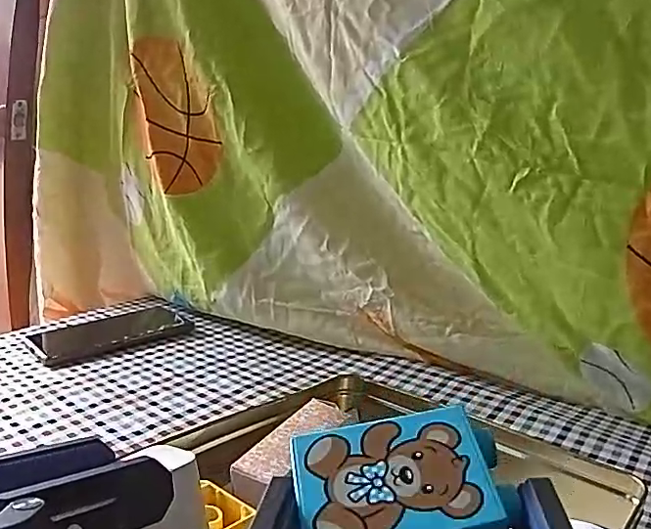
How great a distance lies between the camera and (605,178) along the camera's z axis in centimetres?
38.2

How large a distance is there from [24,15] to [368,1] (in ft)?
1.655

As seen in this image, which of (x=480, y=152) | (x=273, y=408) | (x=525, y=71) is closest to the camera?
(x=273, y=408)

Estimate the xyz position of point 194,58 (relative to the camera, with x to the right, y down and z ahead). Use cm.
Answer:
(-13.3, -20.5, 56.5)

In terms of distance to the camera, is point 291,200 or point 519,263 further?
point 291,200

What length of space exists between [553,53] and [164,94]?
0.379 metres

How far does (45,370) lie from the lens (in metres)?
0.465

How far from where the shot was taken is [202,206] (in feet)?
1.911

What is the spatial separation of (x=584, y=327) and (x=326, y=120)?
0.912ft

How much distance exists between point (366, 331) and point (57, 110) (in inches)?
18.10

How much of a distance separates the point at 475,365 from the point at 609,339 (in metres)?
0.125

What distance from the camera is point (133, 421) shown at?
1.292ft

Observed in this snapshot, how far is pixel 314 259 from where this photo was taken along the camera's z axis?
1.777 feet

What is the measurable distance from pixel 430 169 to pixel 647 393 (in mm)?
241

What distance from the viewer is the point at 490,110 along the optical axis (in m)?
0.419

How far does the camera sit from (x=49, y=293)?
2.320ft

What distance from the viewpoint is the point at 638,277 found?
376 millimetres

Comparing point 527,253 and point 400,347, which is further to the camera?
point 400,347

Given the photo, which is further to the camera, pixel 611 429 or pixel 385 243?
pixel 385 243

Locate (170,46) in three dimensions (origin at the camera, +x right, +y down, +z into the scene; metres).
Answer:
(-0.162, -0.225, 0.576)

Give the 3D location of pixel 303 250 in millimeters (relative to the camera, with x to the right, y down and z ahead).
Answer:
(-20, -12, 545)

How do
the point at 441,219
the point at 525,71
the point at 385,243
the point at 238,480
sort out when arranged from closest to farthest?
the point at 238,480, the point at 525,71, the point at 441,219, the point at 385,243

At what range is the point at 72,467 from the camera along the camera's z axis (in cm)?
15.6
